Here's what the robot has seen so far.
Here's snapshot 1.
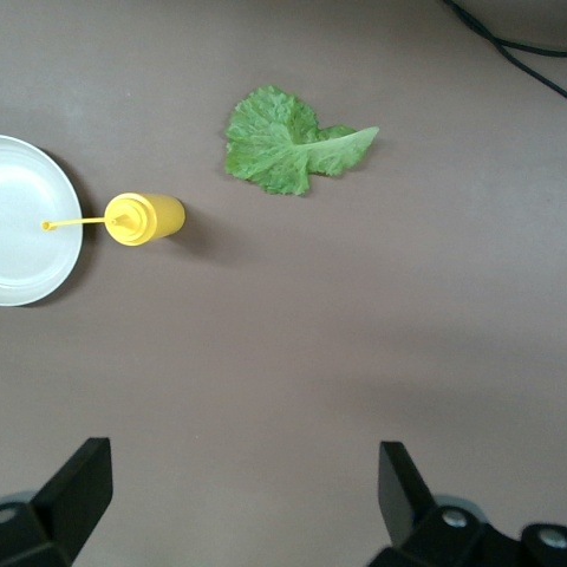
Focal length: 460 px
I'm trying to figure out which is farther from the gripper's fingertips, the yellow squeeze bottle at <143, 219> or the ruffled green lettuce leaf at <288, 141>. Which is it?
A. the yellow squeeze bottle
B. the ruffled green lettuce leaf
B
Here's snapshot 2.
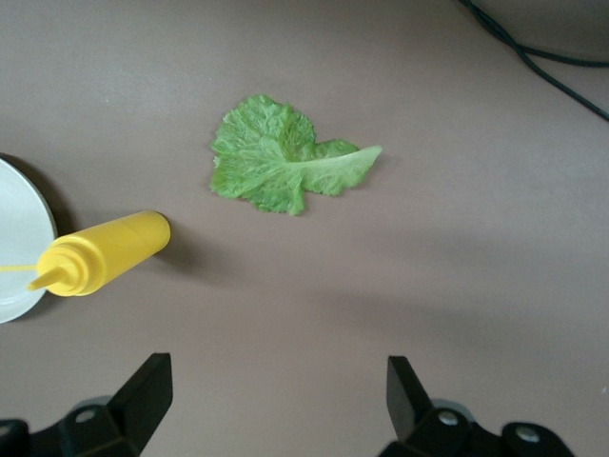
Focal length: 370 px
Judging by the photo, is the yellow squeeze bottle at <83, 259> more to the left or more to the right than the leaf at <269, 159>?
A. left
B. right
A
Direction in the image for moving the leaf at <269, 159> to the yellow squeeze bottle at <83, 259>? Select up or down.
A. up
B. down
B
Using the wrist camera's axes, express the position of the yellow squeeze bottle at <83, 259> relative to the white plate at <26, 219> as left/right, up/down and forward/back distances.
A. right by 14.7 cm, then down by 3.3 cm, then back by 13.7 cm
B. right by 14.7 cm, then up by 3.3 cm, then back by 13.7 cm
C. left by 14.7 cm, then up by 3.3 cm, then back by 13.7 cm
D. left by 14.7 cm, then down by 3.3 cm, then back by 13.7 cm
A
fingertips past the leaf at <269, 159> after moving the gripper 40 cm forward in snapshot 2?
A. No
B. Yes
B
